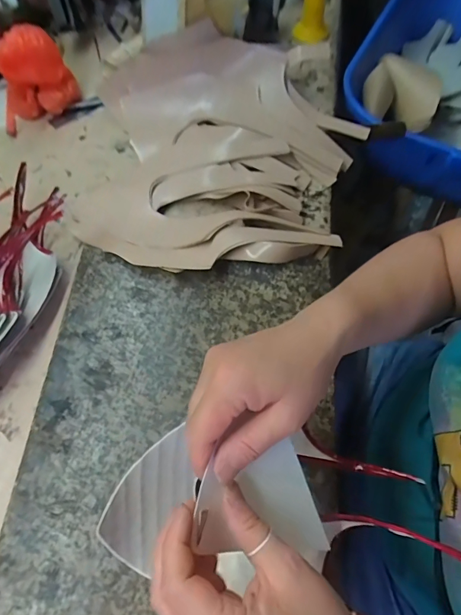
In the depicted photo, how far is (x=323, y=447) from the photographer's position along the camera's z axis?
0.356 metres

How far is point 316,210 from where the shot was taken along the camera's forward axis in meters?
0.510

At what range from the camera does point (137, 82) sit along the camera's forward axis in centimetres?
58.4

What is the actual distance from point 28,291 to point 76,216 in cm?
12.8

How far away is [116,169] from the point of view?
1.833ft

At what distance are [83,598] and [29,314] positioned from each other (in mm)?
286

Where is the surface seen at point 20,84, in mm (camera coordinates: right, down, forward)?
(-312, -330, 568)

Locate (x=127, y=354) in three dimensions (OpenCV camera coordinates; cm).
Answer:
(-11.0, 5.1, 40.2)

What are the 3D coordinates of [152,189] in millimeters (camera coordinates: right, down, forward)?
(-106, -160, 520)

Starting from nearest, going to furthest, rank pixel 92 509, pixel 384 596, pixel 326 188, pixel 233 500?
pixel 233 500 → pixel 92 509 → pixel 384 596 → pixel 326 188

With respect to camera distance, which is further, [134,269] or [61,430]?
[134,269]

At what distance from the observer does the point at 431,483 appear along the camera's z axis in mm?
341

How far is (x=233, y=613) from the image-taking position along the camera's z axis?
189 mm

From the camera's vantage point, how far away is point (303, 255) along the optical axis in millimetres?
447

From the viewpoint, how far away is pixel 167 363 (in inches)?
15.63

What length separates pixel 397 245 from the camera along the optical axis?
1.188ft

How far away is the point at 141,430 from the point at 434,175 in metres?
0.644

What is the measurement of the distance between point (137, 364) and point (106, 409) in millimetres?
54

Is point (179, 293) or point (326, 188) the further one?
point (326, 188)

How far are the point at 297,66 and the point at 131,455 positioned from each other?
2.024 ft

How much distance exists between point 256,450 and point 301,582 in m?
0.073

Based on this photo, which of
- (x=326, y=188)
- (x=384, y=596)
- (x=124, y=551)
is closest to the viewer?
(x=124, y=551)

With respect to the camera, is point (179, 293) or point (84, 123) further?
point (84, 123)
